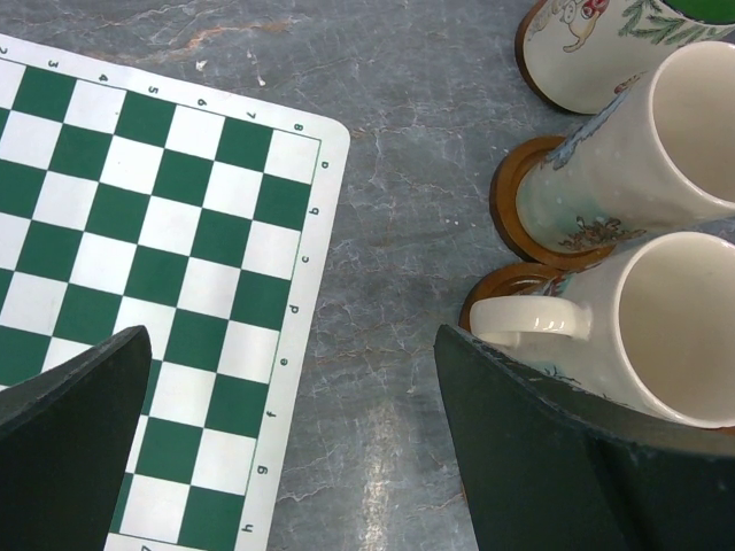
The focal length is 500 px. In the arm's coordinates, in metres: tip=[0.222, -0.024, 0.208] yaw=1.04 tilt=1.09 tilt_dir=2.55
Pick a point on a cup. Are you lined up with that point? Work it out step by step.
Cup: at (650, 327)
Where the gripper would land if lowered vertically: (260, 364)
Error right in the picture ≈ 0.226 m
Error up in the picture ≈ 0.018 m
Picture right, in the arm's axes = (cos(yaw), sin(yaw)) = (cos(1.04), sin(1.04)) = (0.506, 0.862)
Picture up, in the arm's axes = (-sin(yaw), cos(yaw)) = (-0.862, 0.506)
Move = error right × picture right + error up × picture up = 0.226 × (0.506, 0.862) + 0.018 × (-0.862, 0.506) = (0.099, 0.204) m
Target = tip + move = (0.222, -0.024) + (0.099, 0.204) = (0.321, 0.180) m
Length of the move = √(0.099² + 0.204²) = 0.227 m
Lined up (within 0.02 m)? 0.227 ≥ 0.02, so no
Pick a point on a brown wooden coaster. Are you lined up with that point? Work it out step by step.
Brown wooden coaster: at (525, 71)
Where the gripper would land if lowered vertically: (260, 364)
Error right in the picture ≈ 0.213 m
Error up in the picture ≈ 0.236 m
Picture right, in the arm's axes = (cos(yaw), sin(yaw)) = (cos(1.04), sin(1.04)) = (0.506, 0.862)
Picture up, in the arm's axes = (-sin(yaw), cos(yaw)) = (-0.862, 0.506)
Move = error right × picture right + error up × picture up = 0.213 × (0.506, 0.862) + 0.236 × (-0.862, 0.506) = (-0.096, 0.303) m
Target = tip + move = (0.222, -0.024) + (-0.096, 0.303) = (0.126, 0.279) m
Length of the move = √((-0.096)² + 0.303²) = 0.318 m
Lined up (within 0.02 m)? 0.318 ≥ 0.02, so no
